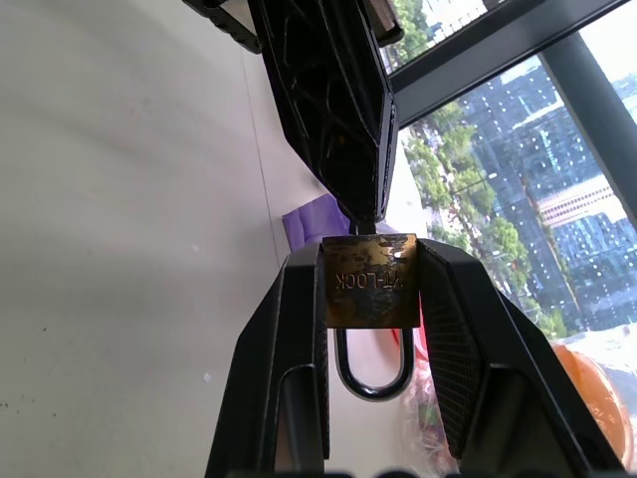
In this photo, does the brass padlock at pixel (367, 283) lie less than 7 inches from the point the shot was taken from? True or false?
true
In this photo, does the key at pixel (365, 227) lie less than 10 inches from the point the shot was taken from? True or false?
true
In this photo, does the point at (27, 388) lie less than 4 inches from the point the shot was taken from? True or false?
false
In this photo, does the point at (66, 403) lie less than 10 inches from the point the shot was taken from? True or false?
true
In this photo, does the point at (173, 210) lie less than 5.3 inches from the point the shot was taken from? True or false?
false
